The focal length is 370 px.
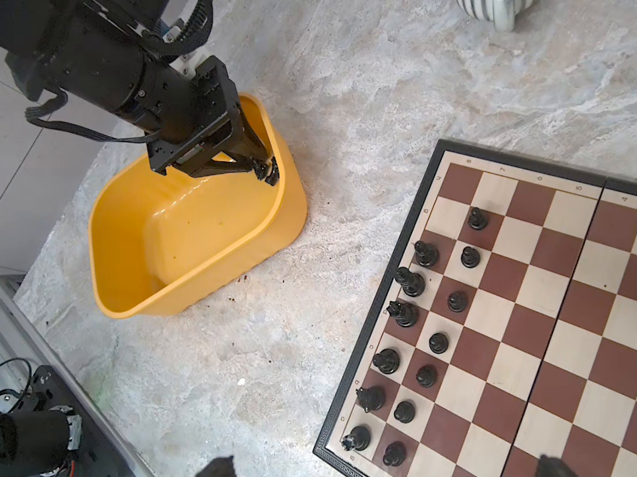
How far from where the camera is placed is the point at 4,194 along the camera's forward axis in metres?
0.64

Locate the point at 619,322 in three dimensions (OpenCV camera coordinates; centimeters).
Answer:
(21.6, 5.6, 23.0)

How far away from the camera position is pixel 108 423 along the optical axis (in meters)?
0.47

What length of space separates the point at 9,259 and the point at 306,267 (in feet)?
1.77

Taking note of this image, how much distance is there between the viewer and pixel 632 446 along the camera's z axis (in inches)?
8.14

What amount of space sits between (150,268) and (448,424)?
391 mm

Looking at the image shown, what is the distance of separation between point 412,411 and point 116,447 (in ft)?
1.15

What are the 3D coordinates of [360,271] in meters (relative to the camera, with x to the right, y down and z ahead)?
(0.044, 0.032, 0.363)

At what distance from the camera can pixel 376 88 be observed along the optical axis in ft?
1.37

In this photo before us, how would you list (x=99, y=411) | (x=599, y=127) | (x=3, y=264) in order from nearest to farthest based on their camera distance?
(x=599, y=127) < (x=99, y=411) < (x=3, y=264)

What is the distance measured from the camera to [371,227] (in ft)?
1.22

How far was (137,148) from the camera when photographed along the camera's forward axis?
1.954 ft

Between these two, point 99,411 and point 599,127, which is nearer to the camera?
point 599,127

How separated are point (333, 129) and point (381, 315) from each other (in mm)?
212

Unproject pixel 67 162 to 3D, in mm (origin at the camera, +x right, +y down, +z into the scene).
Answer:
(-383, -109, 675)

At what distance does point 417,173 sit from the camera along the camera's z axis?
36.3 cm

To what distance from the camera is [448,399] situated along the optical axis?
273 mm

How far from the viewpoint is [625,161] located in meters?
0.27

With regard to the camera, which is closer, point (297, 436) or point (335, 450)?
point (335, 450)

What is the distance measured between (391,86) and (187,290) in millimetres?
292

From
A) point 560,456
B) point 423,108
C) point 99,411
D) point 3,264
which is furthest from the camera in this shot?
point 3,264

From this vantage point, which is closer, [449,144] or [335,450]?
[335,450]

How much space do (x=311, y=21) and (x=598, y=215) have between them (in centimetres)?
40.4
